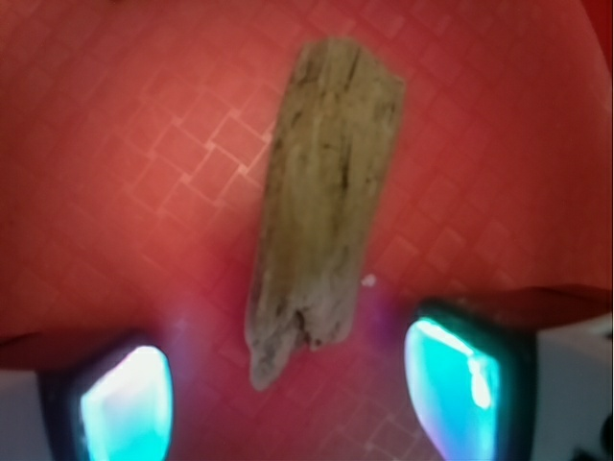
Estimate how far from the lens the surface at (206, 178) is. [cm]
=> About 6.4 centimeters
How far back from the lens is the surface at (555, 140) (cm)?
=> About 7.6 centimeters
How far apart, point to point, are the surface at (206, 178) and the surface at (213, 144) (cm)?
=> About 0.7 centimeters
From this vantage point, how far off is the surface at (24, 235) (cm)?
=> About 5.9 centimeters
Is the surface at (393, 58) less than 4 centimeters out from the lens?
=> No
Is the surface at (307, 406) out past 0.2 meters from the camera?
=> No
